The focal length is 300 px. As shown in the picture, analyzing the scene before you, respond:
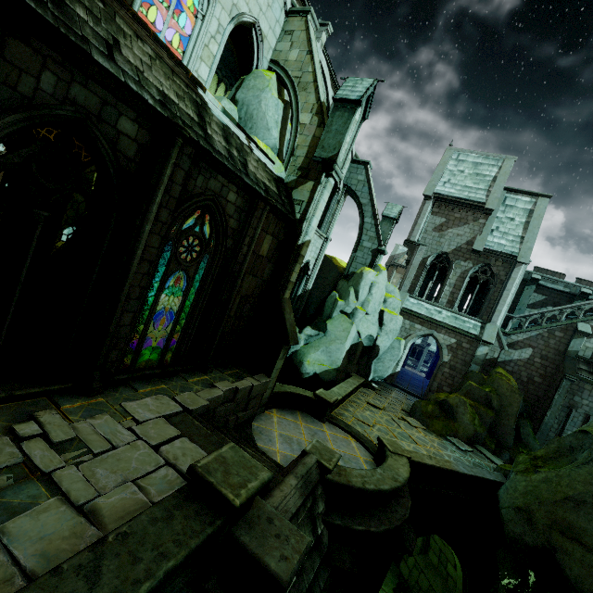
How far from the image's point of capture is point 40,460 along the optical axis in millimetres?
4250

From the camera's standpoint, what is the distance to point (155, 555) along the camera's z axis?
3016mm

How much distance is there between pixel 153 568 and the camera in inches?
114

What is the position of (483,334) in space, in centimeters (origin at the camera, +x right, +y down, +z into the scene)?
(1390, 279, 2208)

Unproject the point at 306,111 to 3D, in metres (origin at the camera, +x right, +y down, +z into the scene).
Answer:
(0.38, -7.15, 11.47)

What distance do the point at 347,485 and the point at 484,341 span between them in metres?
18.8

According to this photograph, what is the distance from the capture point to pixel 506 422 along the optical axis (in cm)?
1847

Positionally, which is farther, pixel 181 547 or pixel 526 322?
pixel 526 322

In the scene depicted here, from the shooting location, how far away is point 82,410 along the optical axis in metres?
5.65

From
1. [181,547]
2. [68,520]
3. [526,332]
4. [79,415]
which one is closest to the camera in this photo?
[181,547]

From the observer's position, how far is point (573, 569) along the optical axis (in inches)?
323

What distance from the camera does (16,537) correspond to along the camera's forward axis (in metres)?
3.29

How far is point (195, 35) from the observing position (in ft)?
31.8

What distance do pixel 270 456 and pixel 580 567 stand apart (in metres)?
9.01

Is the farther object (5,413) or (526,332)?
(526,332)

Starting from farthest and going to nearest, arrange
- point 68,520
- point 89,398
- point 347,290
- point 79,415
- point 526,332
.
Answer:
1. point 526,332
2. point 347,290
3. point 89,398
4. point 79,415
5. point 68,520

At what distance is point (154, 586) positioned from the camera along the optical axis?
279 cm

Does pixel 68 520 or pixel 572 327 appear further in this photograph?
pixel 572 327

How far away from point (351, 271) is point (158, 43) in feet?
55.7

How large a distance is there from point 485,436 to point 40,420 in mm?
21722

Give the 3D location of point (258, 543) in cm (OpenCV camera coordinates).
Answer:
(-53, 342, 411)

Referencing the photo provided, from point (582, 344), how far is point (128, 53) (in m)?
28.7

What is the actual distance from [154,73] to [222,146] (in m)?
2.05
